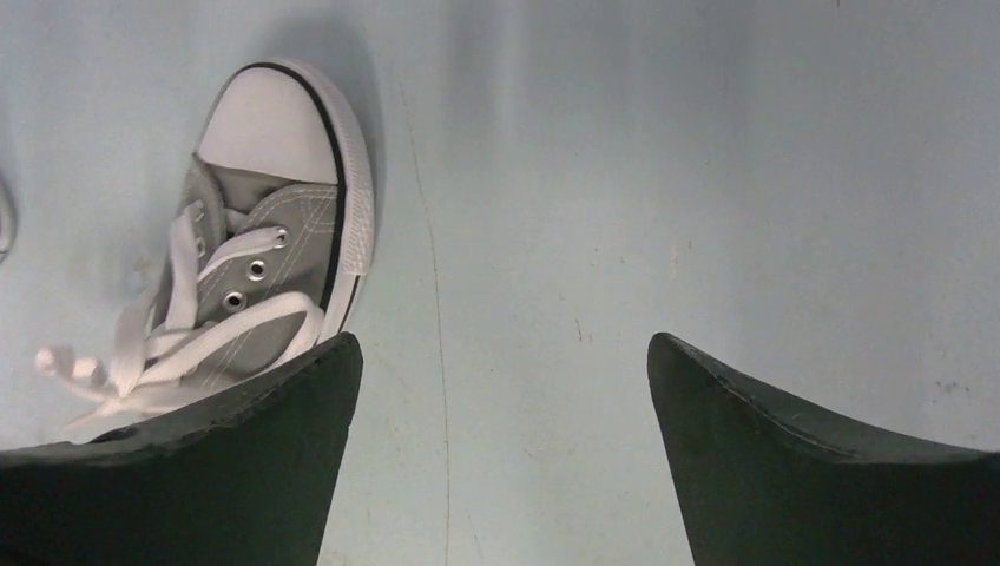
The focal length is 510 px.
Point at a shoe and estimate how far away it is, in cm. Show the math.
Pixel: (269, 258)
Opposite edges: (139, 414), (350, 110)
Apparent size = sqrt((350 - 139)^2 + (414 - 110)^2) = 370 px
True size ≈ 16.1 cm
Distance = focal length * true size / apparent size = 510 * 16.1 / 370 = 22.2 cm
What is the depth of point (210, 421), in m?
0.09
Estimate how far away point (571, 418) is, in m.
0.24
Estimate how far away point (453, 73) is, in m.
0.26
